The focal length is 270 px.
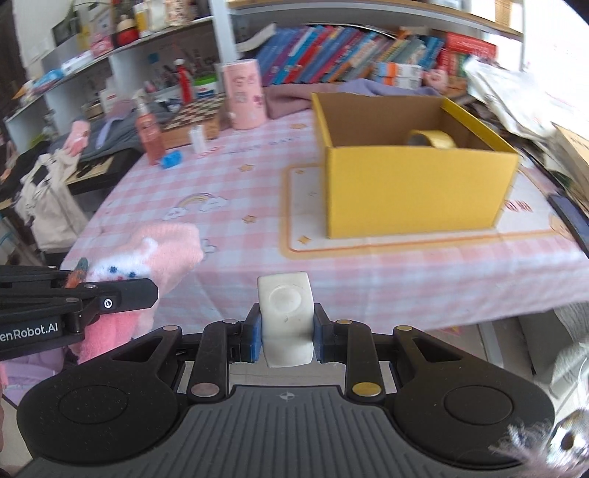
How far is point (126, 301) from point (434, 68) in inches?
37.55

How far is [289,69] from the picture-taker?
705 millimetres

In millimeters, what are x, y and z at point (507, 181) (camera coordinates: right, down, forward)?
(265, -76, 244)

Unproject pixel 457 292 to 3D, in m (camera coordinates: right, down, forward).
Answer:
(0.227, 0.063, 0.310)

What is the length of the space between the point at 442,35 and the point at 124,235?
3.392 ft

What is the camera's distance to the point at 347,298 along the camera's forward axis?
318mm

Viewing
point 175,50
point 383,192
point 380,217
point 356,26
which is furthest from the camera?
point 175,50

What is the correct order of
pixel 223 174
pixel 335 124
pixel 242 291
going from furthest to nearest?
pixel 223 174 > pixel 335 124 > pixel 242 291

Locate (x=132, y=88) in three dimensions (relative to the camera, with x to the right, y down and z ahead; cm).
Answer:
(-55.4, -56.6, 76.1)

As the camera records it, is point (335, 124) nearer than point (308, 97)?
Yes

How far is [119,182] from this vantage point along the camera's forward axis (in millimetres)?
507

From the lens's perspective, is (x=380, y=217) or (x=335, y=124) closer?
(x=380, y=217)

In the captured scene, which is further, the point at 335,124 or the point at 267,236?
the point at 335,124

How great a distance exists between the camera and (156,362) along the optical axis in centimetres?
6.4

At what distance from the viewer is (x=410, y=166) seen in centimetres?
24.4

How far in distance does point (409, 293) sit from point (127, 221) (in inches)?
17.00

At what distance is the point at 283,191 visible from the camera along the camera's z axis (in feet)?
1.308

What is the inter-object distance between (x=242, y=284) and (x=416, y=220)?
21.7 centimetres

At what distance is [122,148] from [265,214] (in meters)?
0.490

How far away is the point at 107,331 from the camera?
127 mm

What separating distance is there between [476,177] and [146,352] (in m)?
0.326

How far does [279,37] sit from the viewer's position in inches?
25.04

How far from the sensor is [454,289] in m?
0.303
